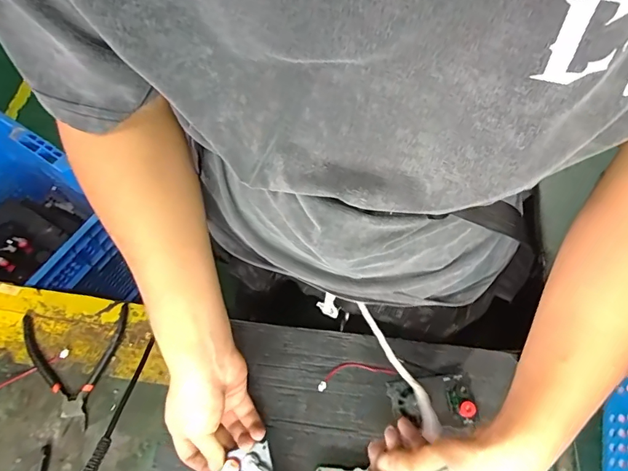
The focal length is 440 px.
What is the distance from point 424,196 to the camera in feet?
0.961

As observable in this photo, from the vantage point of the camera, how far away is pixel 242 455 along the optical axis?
426 millimetres

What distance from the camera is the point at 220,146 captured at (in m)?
0.326

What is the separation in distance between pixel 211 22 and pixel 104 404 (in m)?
0.459

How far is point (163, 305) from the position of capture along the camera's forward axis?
0.371 metres

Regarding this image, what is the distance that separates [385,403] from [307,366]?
0.100m

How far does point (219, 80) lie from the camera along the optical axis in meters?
0.295

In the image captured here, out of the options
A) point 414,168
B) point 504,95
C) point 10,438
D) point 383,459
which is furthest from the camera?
point 10,438

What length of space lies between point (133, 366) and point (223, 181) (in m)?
0.287

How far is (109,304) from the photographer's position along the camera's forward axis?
0.563 meters

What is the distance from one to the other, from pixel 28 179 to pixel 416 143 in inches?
40.25

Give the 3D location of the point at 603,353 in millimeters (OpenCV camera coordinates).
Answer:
(194, 79, 294)

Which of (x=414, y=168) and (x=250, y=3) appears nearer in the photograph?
(x=250, y=3)

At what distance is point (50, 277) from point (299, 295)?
63.2cm

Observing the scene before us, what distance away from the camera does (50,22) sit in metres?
0.238

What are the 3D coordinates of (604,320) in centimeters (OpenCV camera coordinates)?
(19.5, 5.7, 29.4)

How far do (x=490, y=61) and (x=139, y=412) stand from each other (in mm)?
506

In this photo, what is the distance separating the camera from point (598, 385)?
0.297 meters

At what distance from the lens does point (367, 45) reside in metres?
0.238

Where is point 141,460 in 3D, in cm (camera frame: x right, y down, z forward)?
(-19.2, 25.1, 48.9)

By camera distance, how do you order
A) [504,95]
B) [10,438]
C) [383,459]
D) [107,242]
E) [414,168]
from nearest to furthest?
[504,95] → [414,168] → [383,459] → [10,438] → [107,242]

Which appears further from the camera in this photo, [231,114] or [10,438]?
[10,438]

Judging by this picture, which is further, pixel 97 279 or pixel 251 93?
pixel 97 279
